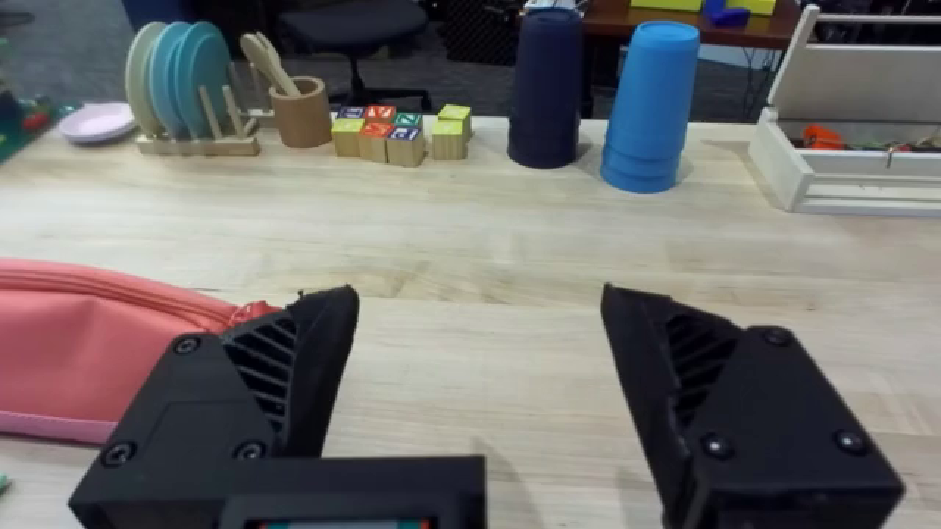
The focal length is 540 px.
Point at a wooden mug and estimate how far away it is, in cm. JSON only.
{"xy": [302, 110], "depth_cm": 55.8}
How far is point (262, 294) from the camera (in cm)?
40.9
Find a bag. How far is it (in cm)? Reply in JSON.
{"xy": [93, 321], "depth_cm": 28.4}
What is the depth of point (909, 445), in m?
0.31
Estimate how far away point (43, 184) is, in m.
0.53
